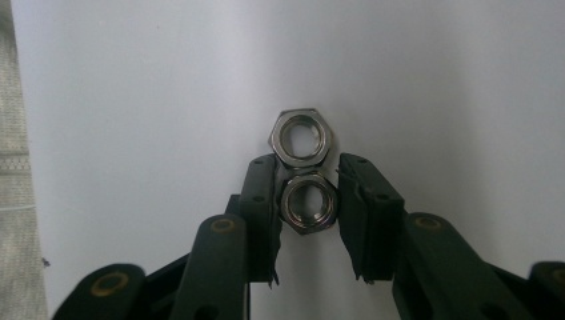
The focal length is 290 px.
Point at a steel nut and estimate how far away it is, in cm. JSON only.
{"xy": [307, 118], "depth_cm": 8.8}
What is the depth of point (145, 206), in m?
0.111
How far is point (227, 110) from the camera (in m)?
0.112
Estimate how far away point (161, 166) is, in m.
0.112
